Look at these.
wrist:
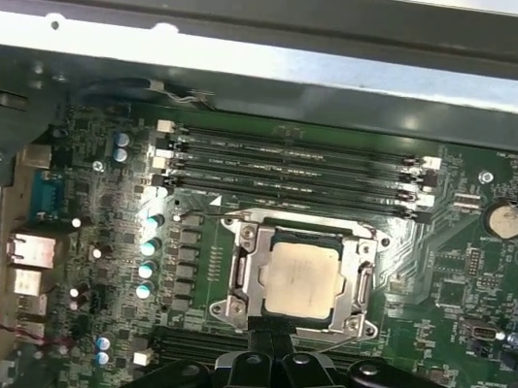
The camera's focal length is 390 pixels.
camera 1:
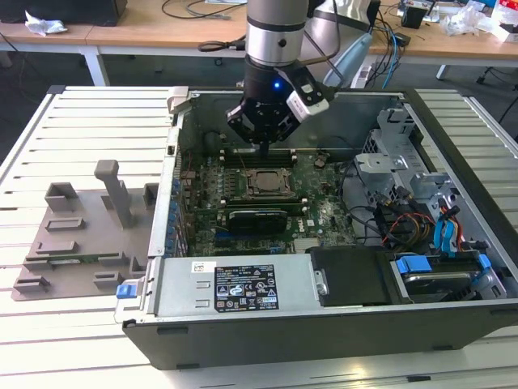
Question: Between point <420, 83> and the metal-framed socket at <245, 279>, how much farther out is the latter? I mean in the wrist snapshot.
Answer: 15.2 centimeters

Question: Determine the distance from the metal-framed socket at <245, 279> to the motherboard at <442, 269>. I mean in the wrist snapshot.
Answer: 12.1 centimeters

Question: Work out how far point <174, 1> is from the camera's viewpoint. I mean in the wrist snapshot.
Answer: 7.7 centimeters

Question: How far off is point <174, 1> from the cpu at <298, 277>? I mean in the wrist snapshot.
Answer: 18.2 centimeters

